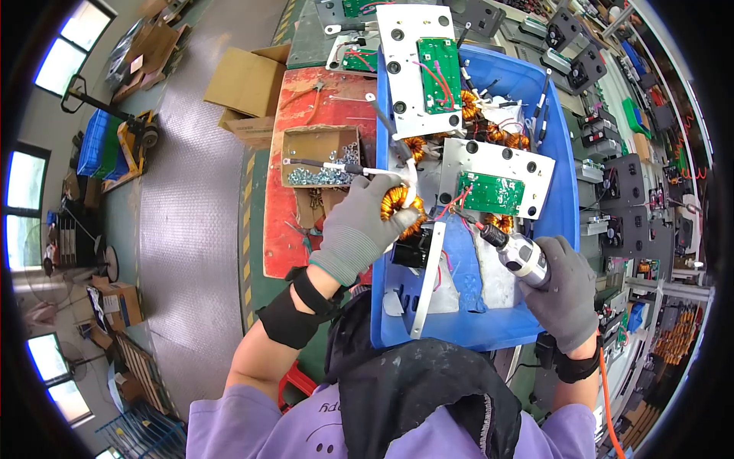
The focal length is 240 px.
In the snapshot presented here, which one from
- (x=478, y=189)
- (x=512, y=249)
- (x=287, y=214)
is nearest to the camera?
(x=512, y=249)

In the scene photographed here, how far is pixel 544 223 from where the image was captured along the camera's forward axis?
0.440 metres

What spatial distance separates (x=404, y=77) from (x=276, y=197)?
1.353 feet

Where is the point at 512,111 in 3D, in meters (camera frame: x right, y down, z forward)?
(0.379, -0.285, 0.457)

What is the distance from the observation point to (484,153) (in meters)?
0.419

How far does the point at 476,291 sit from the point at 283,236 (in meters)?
0.505

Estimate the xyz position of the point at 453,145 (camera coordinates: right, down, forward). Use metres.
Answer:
(0.183, -0.158, 0.433)

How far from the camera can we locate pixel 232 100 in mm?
748

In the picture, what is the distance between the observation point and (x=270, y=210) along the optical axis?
56.4 cm

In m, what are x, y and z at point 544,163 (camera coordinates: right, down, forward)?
(0.394, -0.132, 0.387)

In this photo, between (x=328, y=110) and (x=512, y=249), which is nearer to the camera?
(x=512, y=249)

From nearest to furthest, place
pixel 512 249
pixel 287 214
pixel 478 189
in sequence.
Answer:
pixel 512 249 < pixel 478 189 < pixel 287 214

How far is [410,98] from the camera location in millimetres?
396

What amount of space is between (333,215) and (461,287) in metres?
0.409

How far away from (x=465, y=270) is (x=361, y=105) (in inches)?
19.81

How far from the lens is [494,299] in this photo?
506 mm

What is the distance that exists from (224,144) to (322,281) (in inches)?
63.66

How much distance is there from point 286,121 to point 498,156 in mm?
536

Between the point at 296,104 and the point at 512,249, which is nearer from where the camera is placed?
the point at 512,249

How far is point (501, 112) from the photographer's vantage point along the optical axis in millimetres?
448

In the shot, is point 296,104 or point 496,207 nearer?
point 496,207

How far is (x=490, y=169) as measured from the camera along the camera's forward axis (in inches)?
16.65

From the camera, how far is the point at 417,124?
1.405 ft
